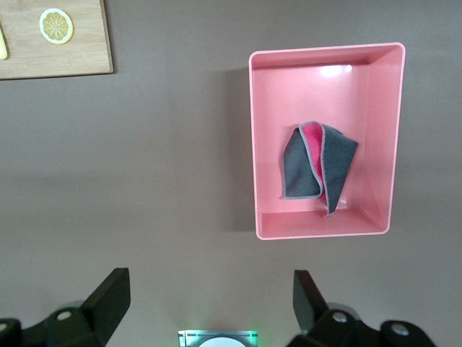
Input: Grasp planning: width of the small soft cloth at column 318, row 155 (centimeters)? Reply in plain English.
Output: To fit around the small soft cloth at column 318, row 155, the fingers should spread 13.3 centimeters.
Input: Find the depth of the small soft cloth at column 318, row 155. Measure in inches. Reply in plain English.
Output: The depth of the small soft cloth at column 318, row 155 is 21.3 inches.
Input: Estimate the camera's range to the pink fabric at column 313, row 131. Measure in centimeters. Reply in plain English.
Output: The estimated depth of the pink fabric at column 313, row 131 from the camera is 53.3 centimeters.
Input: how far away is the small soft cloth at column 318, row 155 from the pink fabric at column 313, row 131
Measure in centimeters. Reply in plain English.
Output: The small soft cloth at column 318, row 155 lies at a distance from the pink fabric at column 313, row 131 of about 4.7 centimeters.
